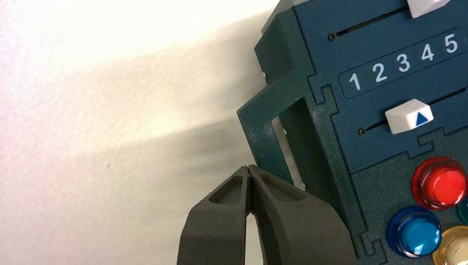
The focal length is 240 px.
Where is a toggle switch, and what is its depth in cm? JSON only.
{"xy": [408, 116], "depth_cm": 12.7}
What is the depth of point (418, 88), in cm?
13.9
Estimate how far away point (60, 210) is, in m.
0.24
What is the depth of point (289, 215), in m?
0.08
